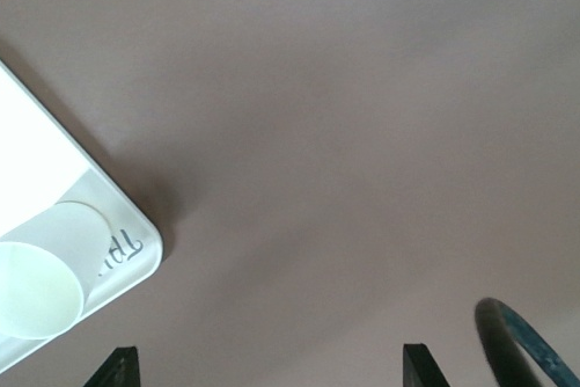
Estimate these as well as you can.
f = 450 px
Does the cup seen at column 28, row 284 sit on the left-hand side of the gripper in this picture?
Yes.
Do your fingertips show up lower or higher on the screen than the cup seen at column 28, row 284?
Lower.
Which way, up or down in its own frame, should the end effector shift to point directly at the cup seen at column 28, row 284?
down
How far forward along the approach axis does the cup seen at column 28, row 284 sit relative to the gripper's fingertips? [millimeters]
165
